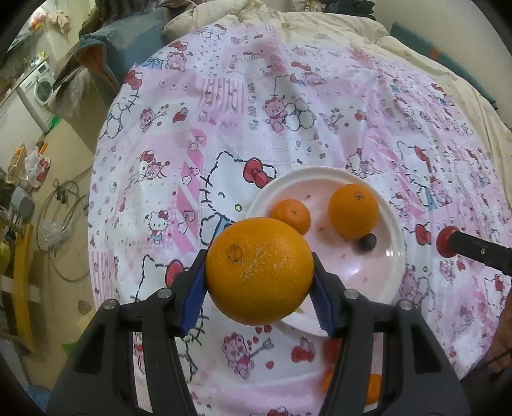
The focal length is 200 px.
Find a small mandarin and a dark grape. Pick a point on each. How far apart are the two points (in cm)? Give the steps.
Small mandarin: pixel (291, 214), depth ~ 20.0 cm
Dark grape: pixel (367, 242), depth ~ 20.8 cm
Offset across the image ~ 10.4 cm
Depth offset = 20.8 - 20.0 = 0.8 cm
Distance = sqrt(offset across the image**2 + depth offset**2) = sqrt(10.4**2 + 0.8**2) = 10.4 cm
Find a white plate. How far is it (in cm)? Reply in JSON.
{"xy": [395, 256], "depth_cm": 19.3}
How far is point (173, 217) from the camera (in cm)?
20.2
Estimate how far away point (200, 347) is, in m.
0.150
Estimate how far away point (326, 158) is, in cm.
25.7
